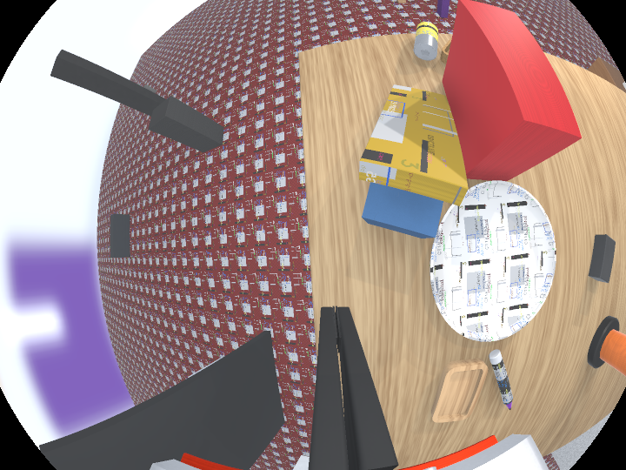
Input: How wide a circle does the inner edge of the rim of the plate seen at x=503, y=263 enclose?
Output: 165 mm.
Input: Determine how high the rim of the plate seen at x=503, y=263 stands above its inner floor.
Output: 17 mm.
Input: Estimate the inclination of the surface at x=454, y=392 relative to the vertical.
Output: 90°.
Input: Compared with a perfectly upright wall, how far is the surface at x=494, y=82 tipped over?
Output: 0°.
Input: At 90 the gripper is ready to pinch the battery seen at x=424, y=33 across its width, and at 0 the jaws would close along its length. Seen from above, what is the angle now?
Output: 71°.
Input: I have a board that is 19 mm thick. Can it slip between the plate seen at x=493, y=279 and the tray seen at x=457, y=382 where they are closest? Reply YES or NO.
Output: YES.
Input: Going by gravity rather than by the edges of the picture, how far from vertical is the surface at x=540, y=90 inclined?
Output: 90°.
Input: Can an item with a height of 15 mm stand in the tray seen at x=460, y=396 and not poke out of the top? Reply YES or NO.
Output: NO.
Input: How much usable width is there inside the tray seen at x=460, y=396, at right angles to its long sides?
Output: 44 mm.
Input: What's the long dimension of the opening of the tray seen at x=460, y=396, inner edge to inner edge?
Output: 82 mm.
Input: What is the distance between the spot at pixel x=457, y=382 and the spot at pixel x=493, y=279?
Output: 132 mm.
